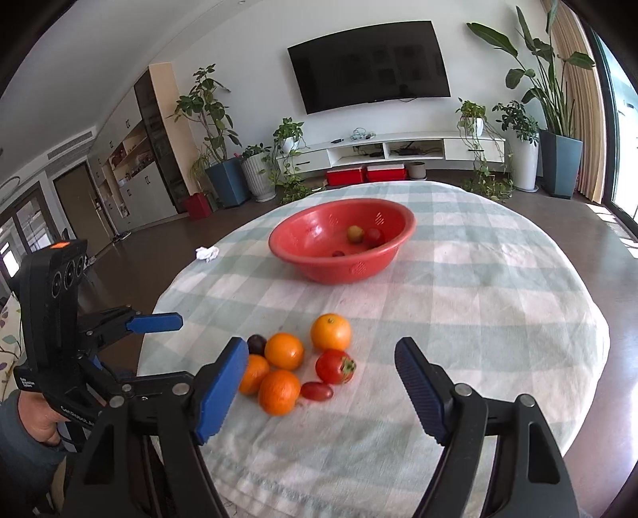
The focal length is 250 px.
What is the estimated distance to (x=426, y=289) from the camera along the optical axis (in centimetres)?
26.3

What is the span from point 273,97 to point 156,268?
2.023m

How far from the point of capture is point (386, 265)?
0.289 m

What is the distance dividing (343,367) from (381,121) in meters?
2.304

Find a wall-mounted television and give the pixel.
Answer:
(369, 66)

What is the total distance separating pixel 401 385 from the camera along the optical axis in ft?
0.598

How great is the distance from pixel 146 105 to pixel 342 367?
3836 millimetres

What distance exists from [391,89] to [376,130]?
45.0 centimetres

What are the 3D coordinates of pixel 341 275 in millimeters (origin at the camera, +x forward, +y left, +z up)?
(275, -24, 2)

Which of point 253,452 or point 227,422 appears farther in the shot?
point 227,422

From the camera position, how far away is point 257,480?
0.436ft

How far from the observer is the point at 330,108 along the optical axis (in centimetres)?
187.4

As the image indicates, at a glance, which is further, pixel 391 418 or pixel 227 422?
pixel 227 422

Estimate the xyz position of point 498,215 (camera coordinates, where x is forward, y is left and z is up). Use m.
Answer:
(0.351, -0.328, 0.112)

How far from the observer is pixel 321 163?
2.006 metres

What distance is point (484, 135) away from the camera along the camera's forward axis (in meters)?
1.326

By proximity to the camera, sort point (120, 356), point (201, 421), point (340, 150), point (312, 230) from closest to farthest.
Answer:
point (201, 421) < point (312, 230) < point (120, 356) < point (340, 150)

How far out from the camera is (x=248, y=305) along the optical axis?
0.319 meters
